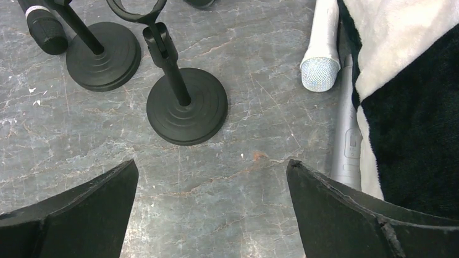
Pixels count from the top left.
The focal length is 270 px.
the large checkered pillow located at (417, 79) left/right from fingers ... 15 cm to the right
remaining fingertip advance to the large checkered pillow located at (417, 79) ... 8 cm
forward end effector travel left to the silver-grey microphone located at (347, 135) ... 12 cm
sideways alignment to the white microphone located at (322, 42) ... 14 cm to the right
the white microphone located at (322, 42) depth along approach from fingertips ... 23 cm
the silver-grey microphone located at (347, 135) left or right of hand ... right
